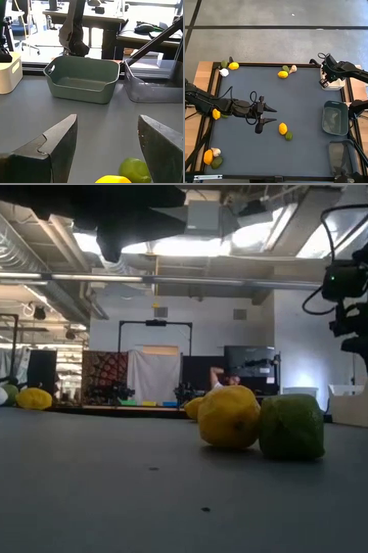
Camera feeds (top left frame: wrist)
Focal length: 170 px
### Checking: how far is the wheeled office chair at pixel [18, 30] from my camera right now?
244.2 centimetres.

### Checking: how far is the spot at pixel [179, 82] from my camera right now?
53.9 centimetres.

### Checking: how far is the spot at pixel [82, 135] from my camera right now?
36.1 centimetres.

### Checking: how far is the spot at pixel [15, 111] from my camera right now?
41.9 centimetres.

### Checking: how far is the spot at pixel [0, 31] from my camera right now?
39.0 centimetres.

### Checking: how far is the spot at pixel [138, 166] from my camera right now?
26.1 centimetres.

